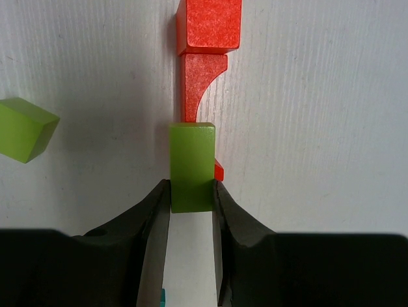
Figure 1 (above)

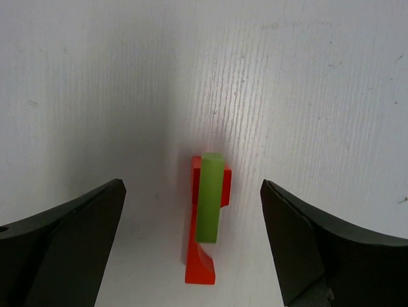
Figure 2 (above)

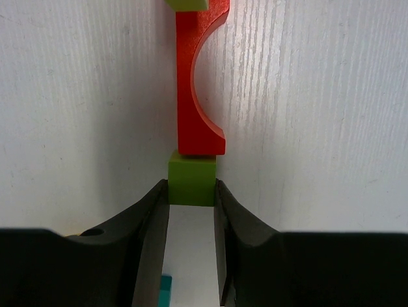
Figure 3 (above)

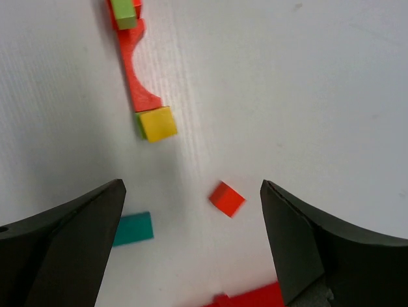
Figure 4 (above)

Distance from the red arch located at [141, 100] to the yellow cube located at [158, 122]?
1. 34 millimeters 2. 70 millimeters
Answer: 1.
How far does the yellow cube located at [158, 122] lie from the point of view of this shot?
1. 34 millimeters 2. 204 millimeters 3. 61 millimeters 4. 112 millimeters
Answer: 2.
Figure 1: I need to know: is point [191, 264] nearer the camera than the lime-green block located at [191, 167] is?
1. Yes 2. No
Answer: 2.
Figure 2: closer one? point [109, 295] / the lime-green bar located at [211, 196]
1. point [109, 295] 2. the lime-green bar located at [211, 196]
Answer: 2.
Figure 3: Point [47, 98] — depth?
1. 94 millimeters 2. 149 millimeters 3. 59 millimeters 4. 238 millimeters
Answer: 2.
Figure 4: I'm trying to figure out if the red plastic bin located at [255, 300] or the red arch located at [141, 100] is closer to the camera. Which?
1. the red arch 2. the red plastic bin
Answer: 1.
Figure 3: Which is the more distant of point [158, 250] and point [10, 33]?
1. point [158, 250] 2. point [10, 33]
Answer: 2.
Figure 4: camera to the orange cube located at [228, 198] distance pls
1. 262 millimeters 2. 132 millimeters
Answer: 1.
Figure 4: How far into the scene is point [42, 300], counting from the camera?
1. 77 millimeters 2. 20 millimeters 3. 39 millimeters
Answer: 1.
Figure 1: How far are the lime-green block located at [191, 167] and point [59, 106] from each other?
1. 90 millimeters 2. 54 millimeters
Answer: 1.
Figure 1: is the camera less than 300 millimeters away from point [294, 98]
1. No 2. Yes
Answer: 2.
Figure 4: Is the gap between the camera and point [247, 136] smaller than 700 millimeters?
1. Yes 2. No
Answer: 1.
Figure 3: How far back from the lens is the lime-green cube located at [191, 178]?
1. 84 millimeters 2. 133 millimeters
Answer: 2.
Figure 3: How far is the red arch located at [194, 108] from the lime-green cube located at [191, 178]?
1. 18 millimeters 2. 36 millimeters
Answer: 2.
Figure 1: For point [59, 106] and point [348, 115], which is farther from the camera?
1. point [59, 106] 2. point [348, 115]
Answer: 2.
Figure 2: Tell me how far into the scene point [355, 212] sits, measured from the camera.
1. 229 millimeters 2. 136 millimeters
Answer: 1.
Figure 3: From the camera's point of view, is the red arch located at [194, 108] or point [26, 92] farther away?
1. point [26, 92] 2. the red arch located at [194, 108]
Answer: 1.
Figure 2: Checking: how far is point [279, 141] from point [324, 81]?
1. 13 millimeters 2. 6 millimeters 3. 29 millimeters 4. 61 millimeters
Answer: 4.
